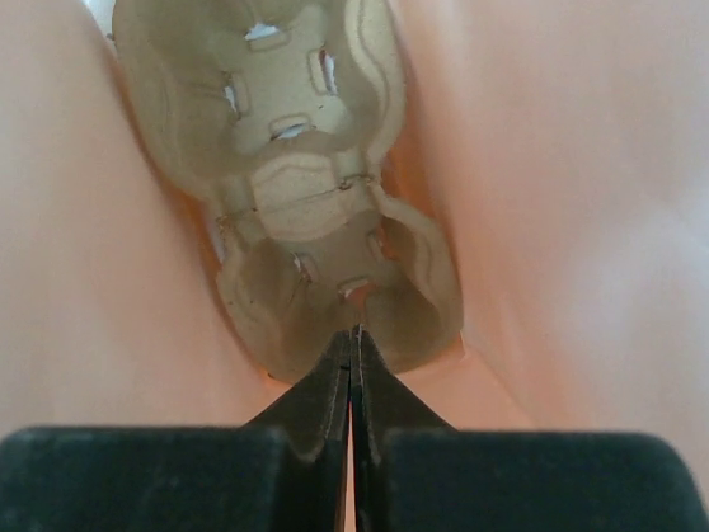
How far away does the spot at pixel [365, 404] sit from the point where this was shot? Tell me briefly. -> From the lens, the spot at pixel [365, 404] is about 8.7 cm away.
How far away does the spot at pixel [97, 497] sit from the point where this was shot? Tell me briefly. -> In this image, the depth of the spot at pixel [97, 497] is roughly 3.1 cm.
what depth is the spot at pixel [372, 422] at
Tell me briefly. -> The depth of the spot at pixel [372, 422] is 7.8 cm.
